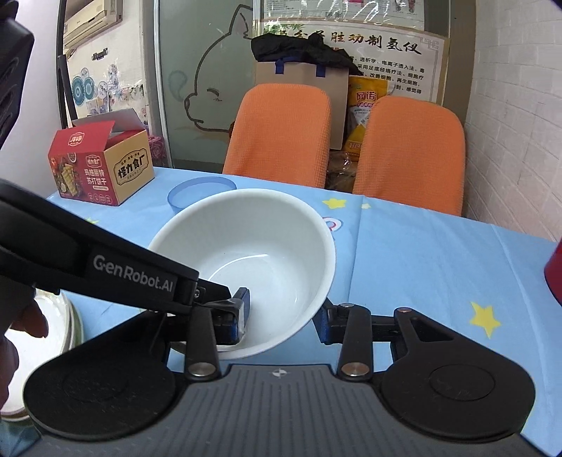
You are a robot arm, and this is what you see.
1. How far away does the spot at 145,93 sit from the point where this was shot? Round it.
148 centimeters from the camera.
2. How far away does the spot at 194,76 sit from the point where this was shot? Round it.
133 centimeters from the camera.
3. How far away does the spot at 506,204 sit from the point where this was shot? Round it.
58 centimeters from the camera.
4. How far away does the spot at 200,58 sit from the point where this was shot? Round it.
125 centimeters from the camera.
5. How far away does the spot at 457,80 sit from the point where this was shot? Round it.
87 centimeters from the camera.
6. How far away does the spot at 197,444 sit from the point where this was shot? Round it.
3 centimeters from the camera.
